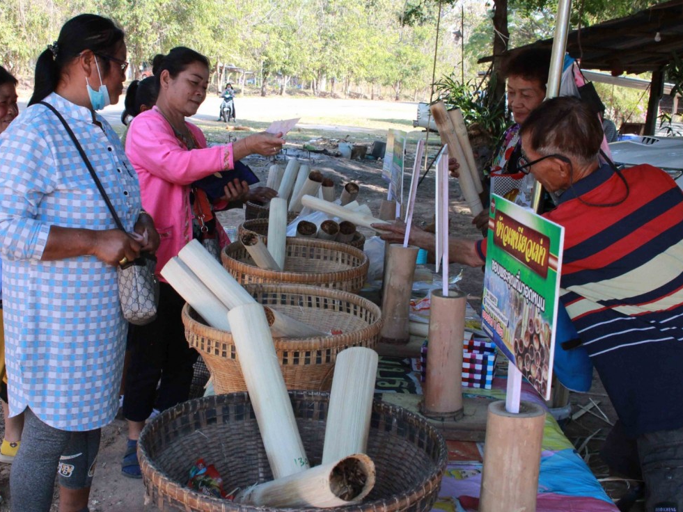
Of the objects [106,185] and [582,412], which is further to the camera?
[582,412]

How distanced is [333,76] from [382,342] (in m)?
56.9

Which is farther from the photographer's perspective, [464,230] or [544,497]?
[464,230]

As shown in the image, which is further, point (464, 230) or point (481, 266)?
point (464, 230)

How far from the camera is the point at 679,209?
1.72 meters

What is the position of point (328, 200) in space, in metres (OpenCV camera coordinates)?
(-0.08, -0.33, 4.07)

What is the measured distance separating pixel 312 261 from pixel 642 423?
5.43 feet

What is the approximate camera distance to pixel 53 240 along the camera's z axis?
1.73 m

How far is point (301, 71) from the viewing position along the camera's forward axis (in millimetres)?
55937

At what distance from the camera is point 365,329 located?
1.84m

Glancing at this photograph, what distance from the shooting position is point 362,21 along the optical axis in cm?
6085

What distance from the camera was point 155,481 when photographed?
125 cm

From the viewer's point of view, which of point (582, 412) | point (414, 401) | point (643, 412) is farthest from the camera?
point (582, 412)

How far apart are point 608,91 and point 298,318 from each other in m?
34.1

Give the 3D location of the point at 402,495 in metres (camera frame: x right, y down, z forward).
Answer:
(0.11, 0.42, 1.19)

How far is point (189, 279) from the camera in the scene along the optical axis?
193cm

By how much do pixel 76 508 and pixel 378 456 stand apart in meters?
1.02

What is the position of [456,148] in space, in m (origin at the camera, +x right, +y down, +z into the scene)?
(0.49, -0.46, 2.92)

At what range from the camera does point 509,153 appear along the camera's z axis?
307cm

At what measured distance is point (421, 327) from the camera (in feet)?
8.91

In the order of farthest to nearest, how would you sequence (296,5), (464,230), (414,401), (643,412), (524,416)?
(296,5) → (464,230) → (414,401) → (643,412) → (524,416)

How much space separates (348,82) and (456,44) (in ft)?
37.5

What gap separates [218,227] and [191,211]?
0.55m
